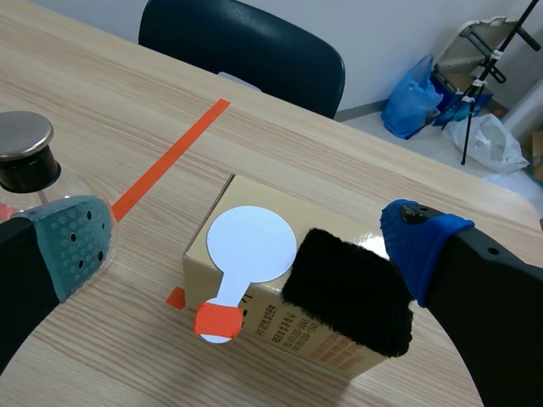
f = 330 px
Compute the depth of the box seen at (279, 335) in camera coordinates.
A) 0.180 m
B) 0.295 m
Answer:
B)
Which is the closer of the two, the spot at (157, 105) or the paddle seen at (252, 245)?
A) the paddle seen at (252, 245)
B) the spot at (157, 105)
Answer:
A)
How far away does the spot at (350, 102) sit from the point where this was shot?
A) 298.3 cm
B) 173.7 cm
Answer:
B)
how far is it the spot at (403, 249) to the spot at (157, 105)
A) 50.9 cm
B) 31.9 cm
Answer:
A)
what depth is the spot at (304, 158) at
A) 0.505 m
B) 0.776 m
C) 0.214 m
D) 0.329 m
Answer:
A)
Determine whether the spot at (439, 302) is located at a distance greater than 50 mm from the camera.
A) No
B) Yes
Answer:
B)
